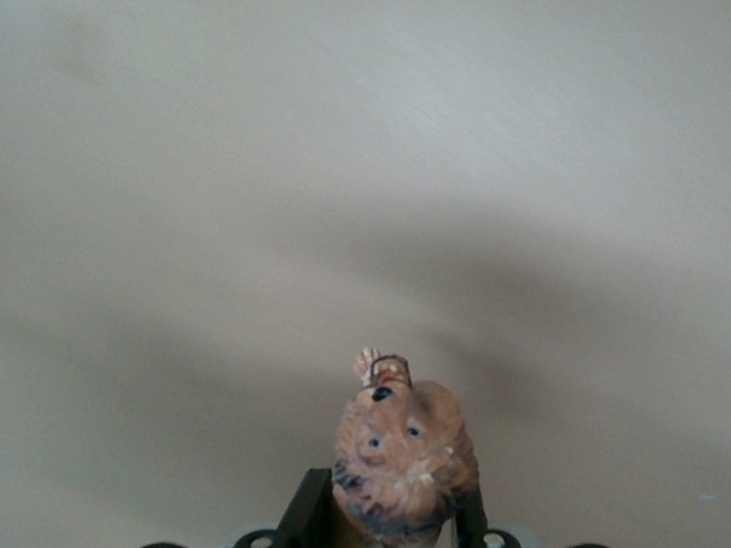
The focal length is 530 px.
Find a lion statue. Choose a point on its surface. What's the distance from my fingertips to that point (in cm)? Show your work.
Where the fingertips would meet: at (389, 499), depth ~ 16.4 cm
Lion statue: at (400, 444), depth ~ 11.9 cm
Ahead = object depth - fingertip depth = 11.9 - 16.4 = -4.5 cm
Right of the fingertips ~ 0.5 cm
Down from the fingertips ~ -3.0 cm
Straight-line distance = sqrt(ahead**2 + right**2 + down**2) = sqrt((-4.5)**2 + 0.5**2 + (-3.0)**2) = 5.4 cm
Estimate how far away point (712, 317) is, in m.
0.267
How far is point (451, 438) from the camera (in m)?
0.125
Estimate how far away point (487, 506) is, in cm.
30.8
